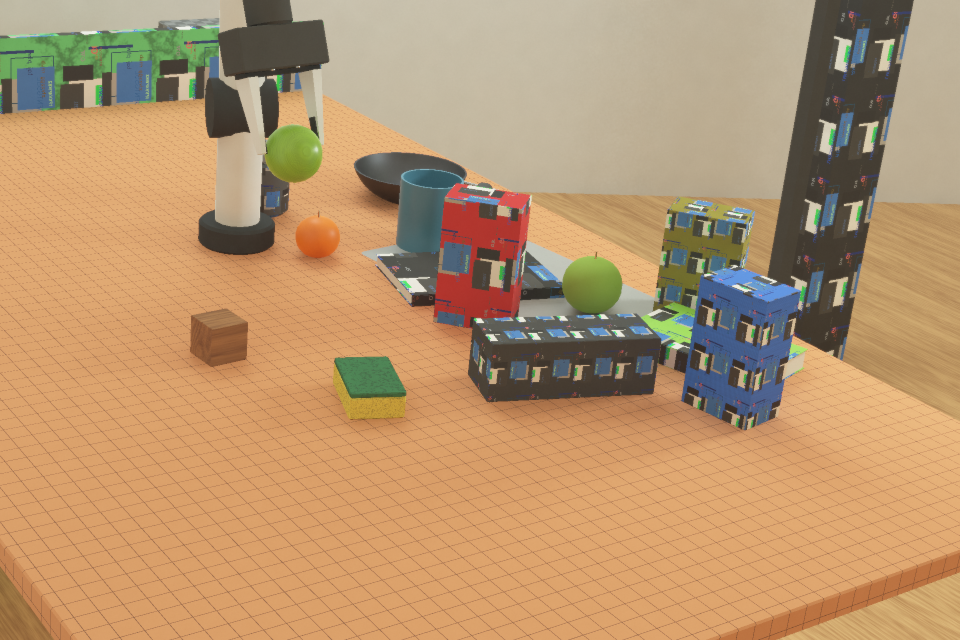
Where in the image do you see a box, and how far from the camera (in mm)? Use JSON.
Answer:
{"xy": [699, 247], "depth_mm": 2095}

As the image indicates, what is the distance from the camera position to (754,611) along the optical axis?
1.481 metres

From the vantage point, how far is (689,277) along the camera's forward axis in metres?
2.113

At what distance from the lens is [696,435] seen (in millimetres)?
1818

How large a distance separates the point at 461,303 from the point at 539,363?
0.731 feet

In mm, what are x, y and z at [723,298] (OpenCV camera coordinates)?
(279, -25, 1823)

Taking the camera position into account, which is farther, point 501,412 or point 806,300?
point 806,300

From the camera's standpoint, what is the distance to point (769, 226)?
4999 mm

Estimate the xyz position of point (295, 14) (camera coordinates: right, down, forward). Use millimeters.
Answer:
(-547, -907, 4720)

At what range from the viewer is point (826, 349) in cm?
396.4

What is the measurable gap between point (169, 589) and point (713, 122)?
394.1 centimetres

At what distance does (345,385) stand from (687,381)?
0.410m

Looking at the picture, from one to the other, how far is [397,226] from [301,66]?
18.53 inches

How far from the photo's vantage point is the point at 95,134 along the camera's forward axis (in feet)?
8.773

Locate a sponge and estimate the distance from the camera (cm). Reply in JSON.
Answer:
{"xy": [369, 387], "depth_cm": 177.6}

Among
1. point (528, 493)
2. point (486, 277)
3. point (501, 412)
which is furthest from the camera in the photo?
point (486, 277)

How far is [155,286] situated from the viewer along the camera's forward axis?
207.8cm

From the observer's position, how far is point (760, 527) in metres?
1.632

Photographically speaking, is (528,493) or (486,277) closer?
(528,493)
